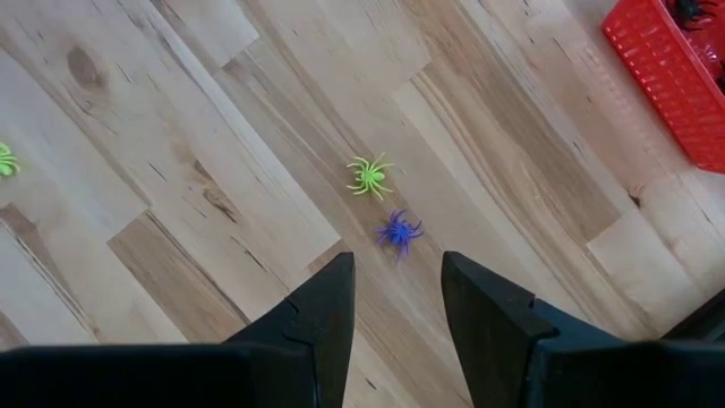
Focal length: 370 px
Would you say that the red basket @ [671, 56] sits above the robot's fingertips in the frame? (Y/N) Y
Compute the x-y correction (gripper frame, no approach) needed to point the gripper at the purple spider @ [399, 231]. right 0.4 in; down 2.1 in
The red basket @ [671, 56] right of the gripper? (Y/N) Y
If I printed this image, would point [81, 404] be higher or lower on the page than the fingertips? lower
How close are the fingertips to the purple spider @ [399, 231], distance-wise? 5.9 in
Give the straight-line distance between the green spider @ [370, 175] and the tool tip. 6.0 in
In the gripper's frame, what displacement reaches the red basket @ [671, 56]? right 6.5 in; up 2.4 in; forward 5.3 in
